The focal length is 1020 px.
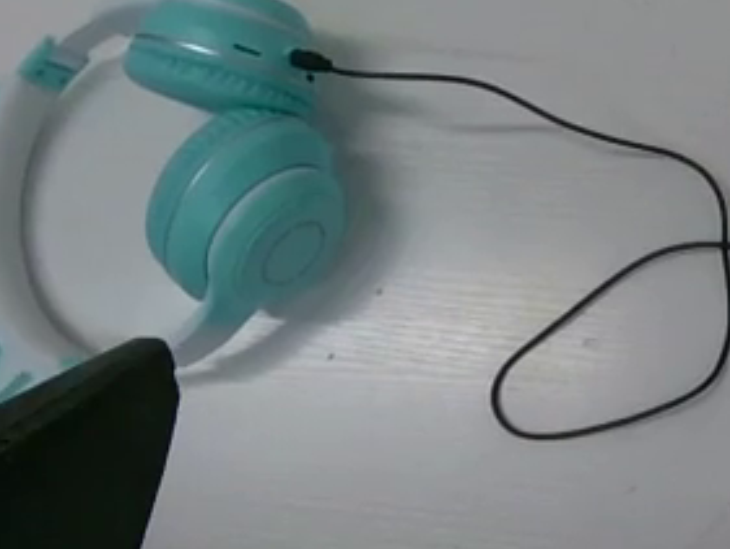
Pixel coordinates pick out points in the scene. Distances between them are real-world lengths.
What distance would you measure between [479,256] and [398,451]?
0.092 metres

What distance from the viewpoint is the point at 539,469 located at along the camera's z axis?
42.5 centimetres

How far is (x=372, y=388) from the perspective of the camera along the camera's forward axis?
0.459m

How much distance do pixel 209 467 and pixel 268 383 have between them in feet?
0.155

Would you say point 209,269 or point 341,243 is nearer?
point 209,269

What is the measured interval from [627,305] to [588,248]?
0.098ft

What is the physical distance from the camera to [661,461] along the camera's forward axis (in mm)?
406

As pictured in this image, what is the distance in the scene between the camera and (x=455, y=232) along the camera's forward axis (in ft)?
1.491

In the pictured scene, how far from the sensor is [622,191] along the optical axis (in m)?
0.428

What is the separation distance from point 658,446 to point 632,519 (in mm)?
31

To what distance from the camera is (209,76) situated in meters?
0.429

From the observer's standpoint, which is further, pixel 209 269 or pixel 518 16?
pixel 518 16

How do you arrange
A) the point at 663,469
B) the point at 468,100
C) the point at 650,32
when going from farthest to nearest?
the point at 468,100
the point at 650,32
the point at 663,469

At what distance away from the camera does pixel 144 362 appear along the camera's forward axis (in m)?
0.144

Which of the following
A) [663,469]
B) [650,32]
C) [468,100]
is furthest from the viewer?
[468,100]

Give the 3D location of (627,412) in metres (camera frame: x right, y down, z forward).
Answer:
(0.109, 0.057, 0.414)

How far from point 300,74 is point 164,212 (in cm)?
8.1

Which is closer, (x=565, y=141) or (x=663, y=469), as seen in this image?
(x=663, y=469)

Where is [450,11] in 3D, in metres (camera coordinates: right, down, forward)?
(0.041, -0.123, 0.472)

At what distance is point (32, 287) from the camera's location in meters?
0.538

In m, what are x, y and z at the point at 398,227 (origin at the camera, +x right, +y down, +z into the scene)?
(0.016, -0.021, 0.466)

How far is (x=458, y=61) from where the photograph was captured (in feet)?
1.531
